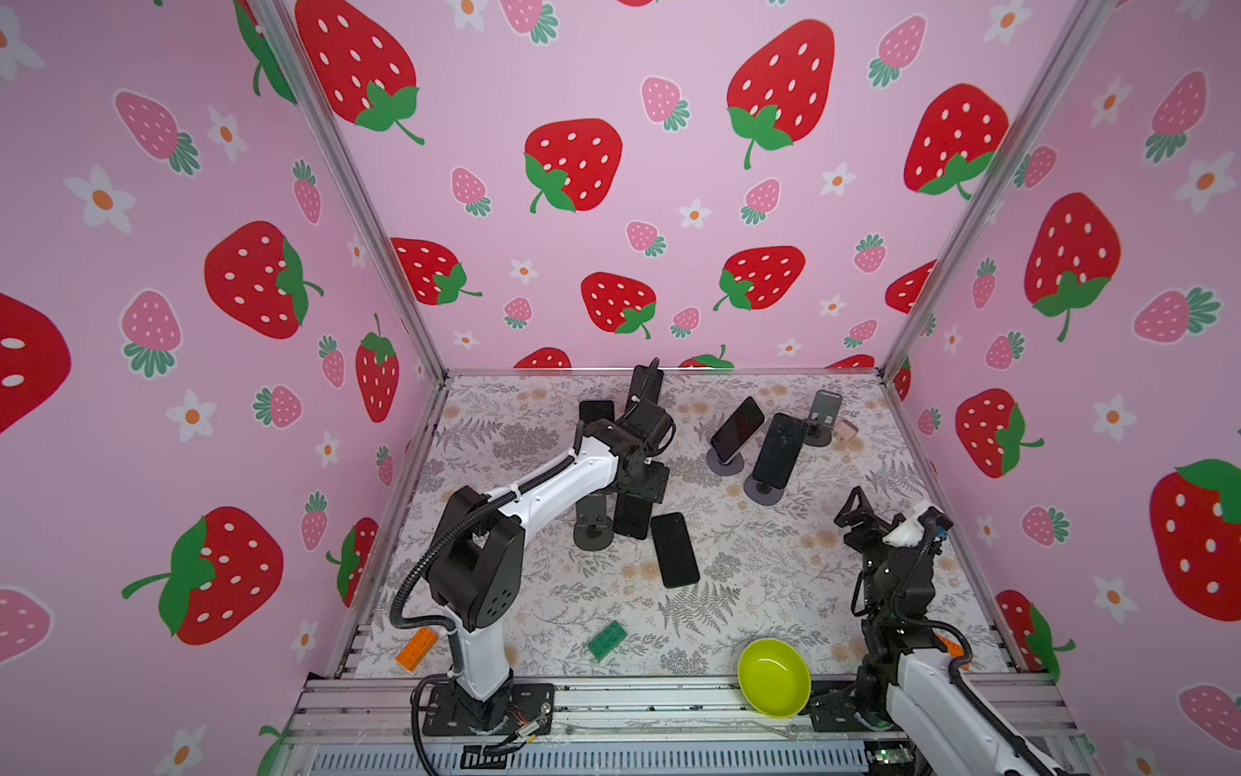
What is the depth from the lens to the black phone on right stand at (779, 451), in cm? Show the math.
True size ≈ 15.2 cm
Edge pixels: (767, 487), (791, 415)
Size in pixels = √((791 - 767)² + (487 - 415)²) = 76 px
Focal length ≈ 470 px
Depth = focal length · true size / size in pixels = 470 · 15.2 / 76 = 94.0 cm
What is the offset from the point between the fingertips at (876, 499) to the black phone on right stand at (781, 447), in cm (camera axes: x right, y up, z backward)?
-13.4, 8.3, -11.1
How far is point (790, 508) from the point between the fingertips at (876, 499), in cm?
19.4
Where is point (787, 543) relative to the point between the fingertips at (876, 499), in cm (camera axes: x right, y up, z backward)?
-12.2, -10.6, -11.0
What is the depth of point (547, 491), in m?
0.541
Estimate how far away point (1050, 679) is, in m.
0.785
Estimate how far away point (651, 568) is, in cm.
90.6
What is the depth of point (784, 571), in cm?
90.1
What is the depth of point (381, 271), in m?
0.992
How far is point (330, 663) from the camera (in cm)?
84.4
